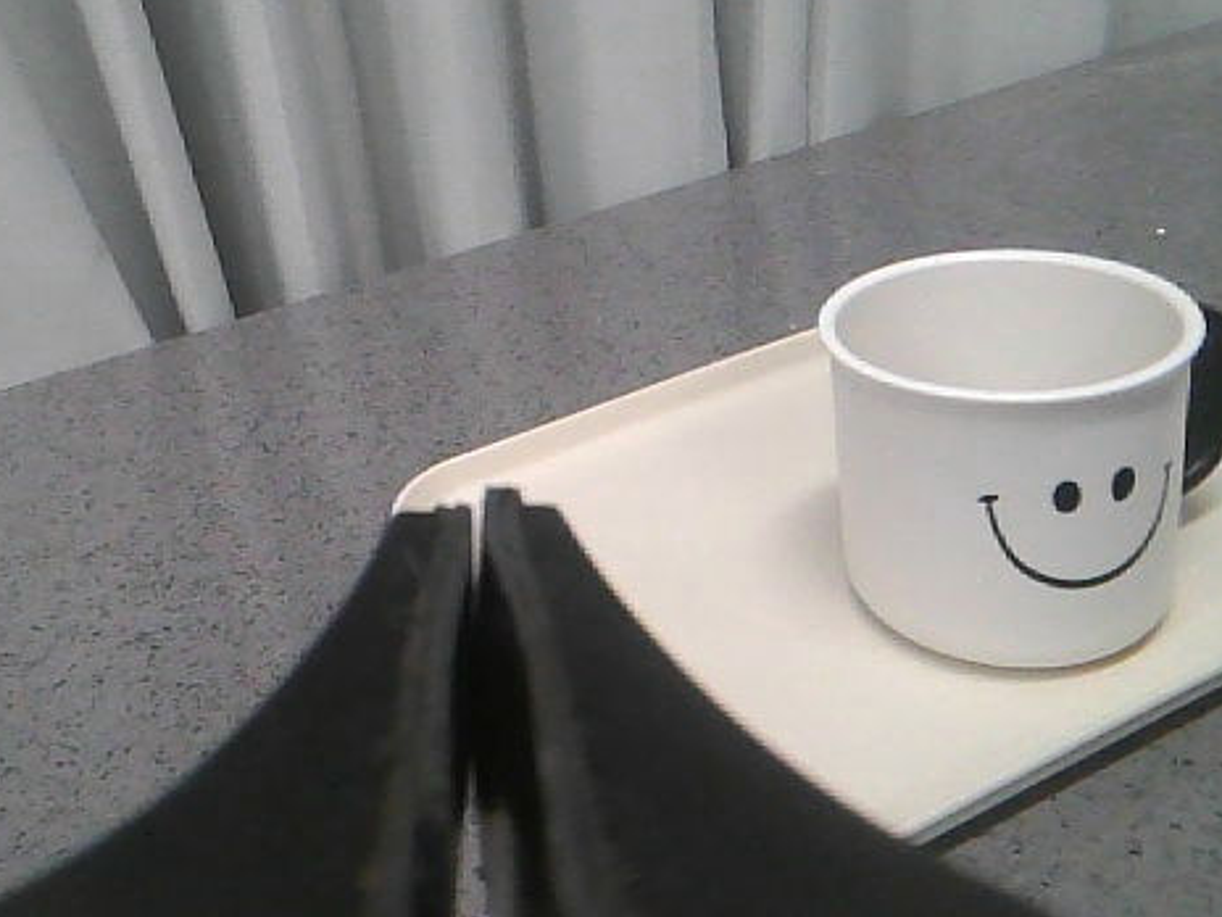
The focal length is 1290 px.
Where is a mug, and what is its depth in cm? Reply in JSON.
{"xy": [1036, 401], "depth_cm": 30.3}
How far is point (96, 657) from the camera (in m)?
0.422
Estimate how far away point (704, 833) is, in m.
0.066
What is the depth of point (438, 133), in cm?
69.4
